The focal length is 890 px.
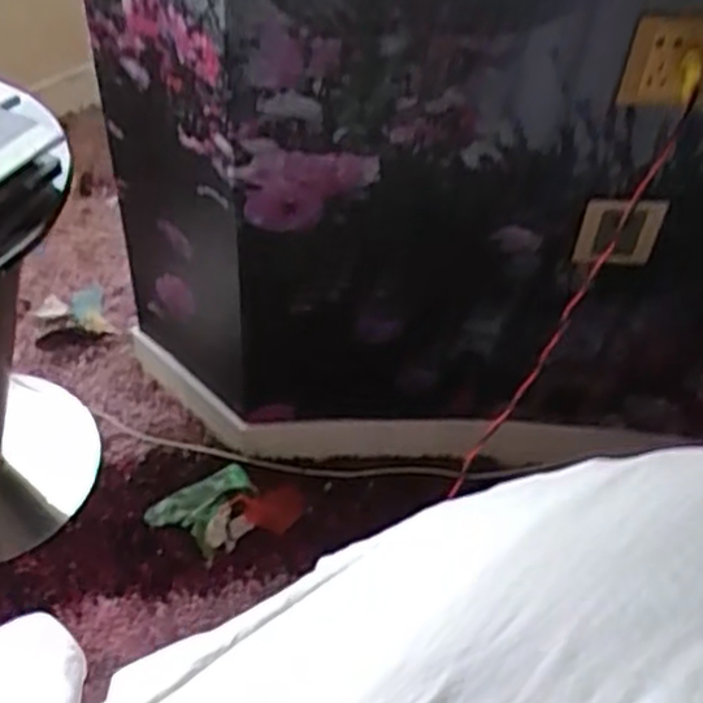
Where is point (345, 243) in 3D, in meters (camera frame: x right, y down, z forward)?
(-0.012, -0.122, 1.079)

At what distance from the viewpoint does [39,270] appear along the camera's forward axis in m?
1.510

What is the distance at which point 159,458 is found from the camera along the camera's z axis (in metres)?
1.322

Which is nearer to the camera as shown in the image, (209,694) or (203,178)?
(209,694)

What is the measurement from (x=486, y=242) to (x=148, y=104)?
0.417 m

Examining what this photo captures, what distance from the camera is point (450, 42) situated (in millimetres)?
942

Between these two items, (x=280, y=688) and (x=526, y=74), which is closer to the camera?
(x=280, y=688)

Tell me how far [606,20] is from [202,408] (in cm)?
71.5

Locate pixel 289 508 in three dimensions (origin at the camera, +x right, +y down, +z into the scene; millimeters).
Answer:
(-91, 228, 1266)

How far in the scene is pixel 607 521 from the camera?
0.694 m

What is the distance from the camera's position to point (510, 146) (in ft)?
3.325

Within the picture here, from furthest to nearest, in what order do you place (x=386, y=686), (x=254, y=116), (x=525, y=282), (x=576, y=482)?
(x=525, y=282)
(x=254, y=116)
(x=576, y=482)
(x=386, y=686)

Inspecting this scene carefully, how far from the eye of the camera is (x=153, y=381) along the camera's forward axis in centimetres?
140.5

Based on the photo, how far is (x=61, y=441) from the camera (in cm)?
139.8

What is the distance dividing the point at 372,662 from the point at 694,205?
721 mm

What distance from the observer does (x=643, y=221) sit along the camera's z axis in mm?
1086

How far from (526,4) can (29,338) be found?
880mm

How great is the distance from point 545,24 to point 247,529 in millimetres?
701

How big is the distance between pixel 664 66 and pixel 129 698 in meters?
0.799

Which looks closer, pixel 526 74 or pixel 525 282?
pixel 526 74

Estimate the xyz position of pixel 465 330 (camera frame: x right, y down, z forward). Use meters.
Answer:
(0.141, -0.021, 1.182)

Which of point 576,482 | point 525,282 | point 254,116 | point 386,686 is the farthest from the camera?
point 525,282

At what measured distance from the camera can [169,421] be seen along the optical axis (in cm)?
136.6
